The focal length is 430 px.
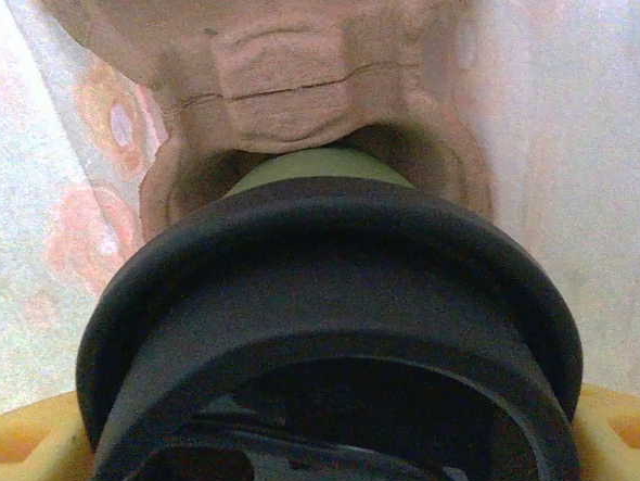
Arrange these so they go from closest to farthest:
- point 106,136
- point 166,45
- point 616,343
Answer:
point 166,45
point 106,136
point 616,343

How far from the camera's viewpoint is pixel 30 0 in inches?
5.25

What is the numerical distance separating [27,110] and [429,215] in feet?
0.513

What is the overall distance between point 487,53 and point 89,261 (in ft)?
0.587

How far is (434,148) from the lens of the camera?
0.461 ft

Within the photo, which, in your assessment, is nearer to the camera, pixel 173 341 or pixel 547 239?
pixel 173 341

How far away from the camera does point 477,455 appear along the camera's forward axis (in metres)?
0.072

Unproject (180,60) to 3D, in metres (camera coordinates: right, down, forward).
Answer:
(-0.046, -0.059, 0.137)

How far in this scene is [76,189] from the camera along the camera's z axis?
167mm

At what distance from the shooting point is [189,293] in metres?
0.064

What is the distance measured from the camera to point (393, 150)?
15.0 cm

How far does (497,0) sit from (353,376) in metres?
0.129

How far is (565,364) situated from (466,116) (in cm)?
10.4

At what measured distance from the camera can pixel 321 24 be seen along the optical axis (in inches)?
4.77

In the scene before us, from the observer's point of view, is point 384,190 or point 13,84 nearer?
point 384,190

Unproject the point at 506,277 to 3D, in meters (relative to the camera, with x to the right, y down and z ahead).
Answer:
(0.030, 0.006, 0.067)

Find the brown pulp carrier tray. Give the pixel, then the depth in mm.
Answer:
(289,72), 125 mm

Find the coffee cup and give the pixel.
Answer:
[320, 174]

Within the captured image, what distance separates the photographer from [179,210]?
0.496 feet
